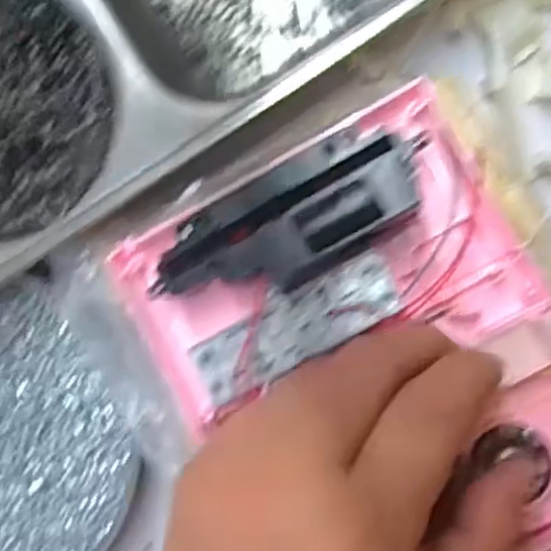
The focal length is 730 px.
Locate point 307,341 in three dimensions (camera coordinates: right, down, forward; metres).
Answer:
(0.011, 0.024, 0.263)

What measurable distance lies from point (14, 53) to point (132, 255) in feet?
0.287

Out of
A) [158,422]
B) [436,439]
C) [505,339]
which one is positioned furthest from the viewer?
[158,422]

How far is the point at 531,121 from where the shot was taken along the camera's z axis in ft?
0.933

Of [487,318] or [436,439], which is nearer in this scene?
[436,439]

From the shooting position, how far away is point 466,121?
0.253 m

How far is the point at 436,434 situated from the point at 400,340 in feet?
0.108

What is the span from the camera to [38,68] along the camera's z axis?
0.276m

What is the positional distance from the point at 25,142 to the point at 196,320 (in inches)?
3.55

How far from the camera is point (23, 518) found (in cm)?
29.7

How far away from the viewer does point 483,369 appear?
211 mm

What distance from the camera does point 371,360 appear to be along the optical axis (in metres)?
0.203

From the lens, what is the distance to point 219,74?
0.291 metres

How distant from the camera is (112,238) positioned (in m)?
0.274

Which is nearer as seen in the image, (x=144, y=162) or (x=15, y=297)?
(x=144, y=162)

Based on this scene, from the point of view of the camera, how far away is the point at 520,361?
0.248 m

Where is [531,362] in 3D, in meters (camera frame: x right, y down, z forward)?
(0.088, 0.030, 0.247)

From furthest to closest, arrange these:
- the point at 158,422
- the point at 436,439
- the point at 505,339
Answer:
the point at 158,422 → the point at 505,339 → the point at 436,439

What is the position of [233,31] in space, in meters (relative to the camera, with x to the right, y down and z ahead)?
(-0.017, -0.098, 0.292)

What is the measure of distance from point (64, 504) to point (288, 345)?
11.6cm

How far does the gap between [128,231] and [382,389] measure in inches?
4.87

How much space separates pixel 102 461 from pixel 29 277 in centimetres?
7.8

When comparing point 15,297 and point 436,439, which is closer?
point 436,439
